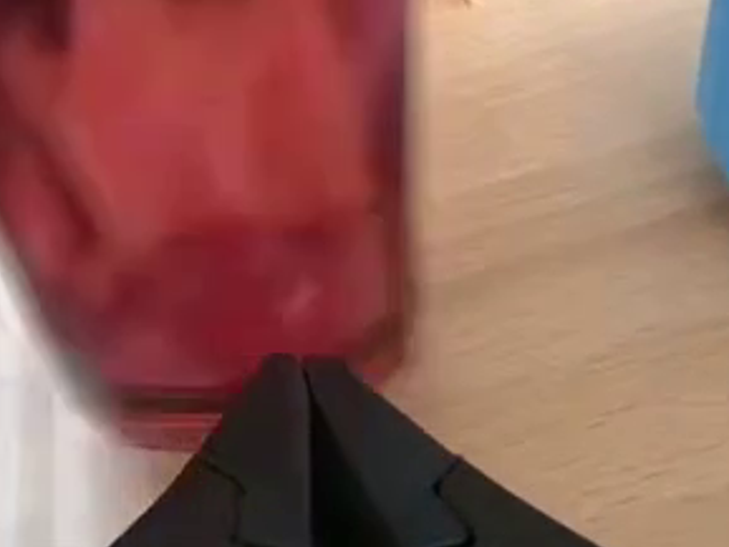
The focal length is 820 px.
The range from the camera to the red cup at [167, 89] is 10.6 cm.
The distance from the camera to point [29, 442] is 15.3 cm.
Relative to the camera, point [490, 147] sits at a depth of 18.2 cm.
